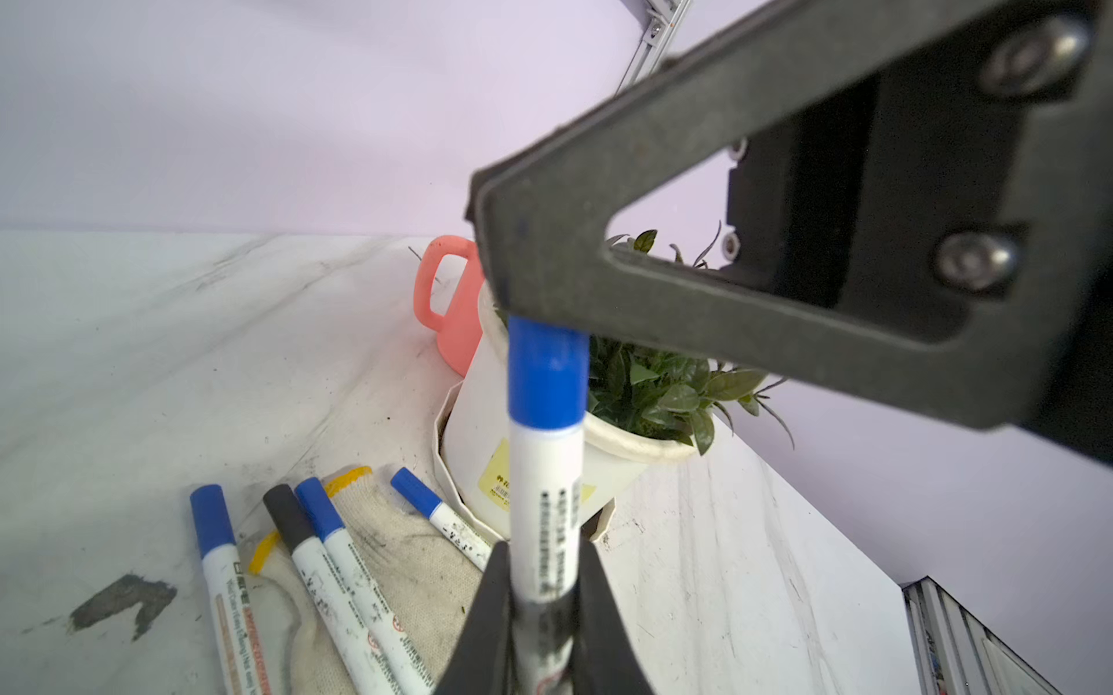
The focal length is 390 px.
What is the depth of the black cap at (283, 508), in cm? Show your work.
True size ≈ 3.3 cm
Endpoints: (271, 488), (303, 541)
Apparent size = √((303 − 271)² + (541 − 488)²) = 62 px
Depth = focal length × true size ÷ apparent size = 390 × 3.3 ÷ 62 = 20.8 cm
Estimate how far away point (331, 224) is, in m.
0.431
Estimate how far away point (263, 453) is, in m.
0.245
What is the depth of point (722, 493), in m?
0.445
